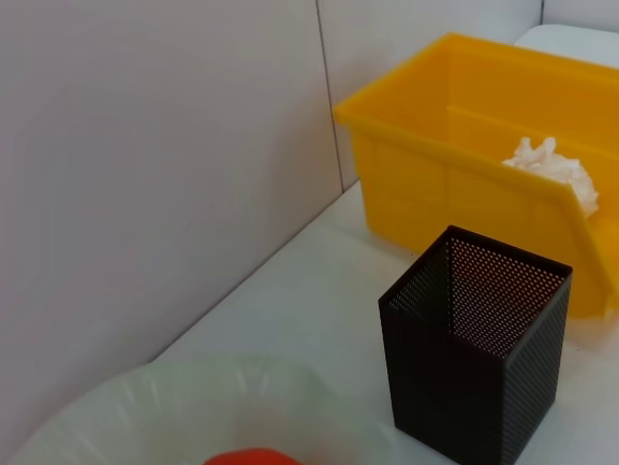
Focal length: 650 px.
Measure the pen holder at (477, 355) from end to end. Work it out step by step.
Real span ≈ 12.9 cm
Opposite edges: (415, 439), (524, 250)
Span in the image = sqrt((524 - 415)^2 + (439 - 250)^2) = 218 px
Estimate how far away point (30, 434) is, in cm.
40.6
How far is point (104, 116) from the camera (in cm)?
37.3
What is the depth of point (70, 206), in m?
0.38
